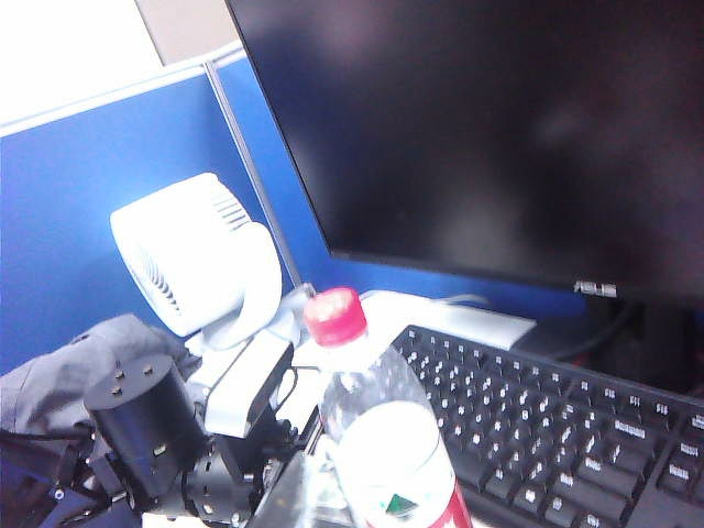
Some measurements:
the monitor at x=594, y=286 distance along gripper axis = 238 millimetres
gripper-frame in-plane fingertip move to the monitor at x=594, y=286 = 173 millimetres right, 120 millimetres down
